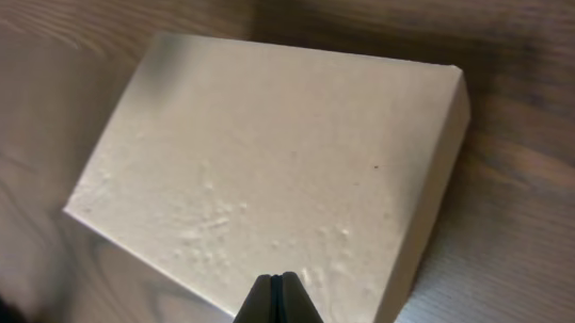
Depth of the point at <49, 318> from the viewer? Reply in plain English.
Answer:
16.9 inches or so.
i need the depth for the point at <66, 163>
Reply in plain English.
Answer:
Around 17.4 inches.
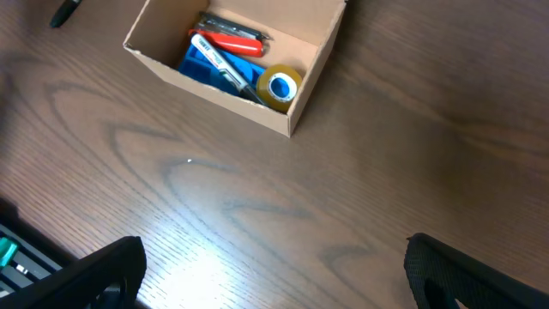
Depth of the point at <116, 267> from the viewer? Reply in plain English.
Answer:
3.2 inches or so.
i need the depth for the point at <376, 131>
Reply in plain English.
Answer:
Around 14.0 inches.
